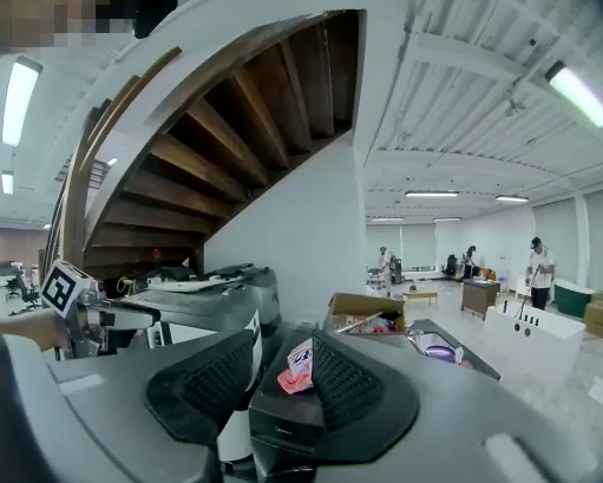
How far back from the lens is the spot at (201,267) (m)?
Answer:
Approx. 1.886 metres.
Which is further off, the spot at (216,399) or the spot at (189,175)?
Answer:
The spot at (189,175).
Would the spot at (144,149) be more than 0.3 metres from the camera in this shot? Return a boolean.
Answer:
True
